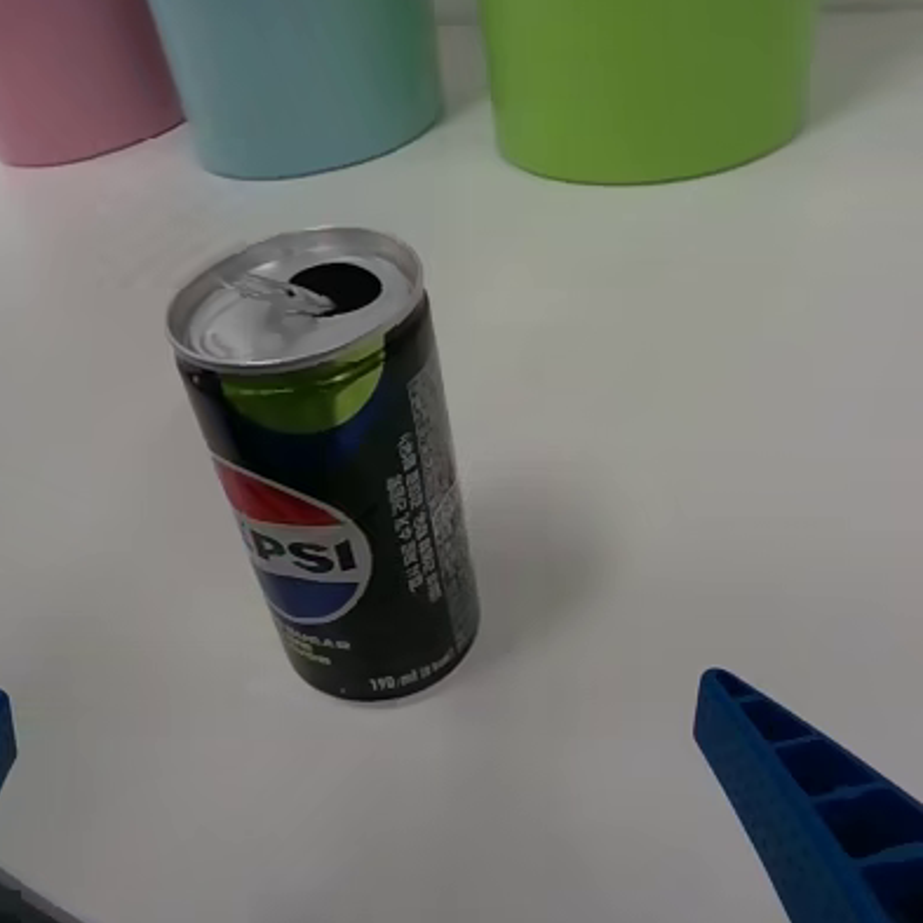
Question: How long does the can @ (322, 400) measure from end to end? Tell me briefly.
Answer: About 4.3 inches, I think.

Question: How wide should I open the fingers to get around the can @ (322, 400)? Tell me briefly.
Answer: About 1.9 inches across.

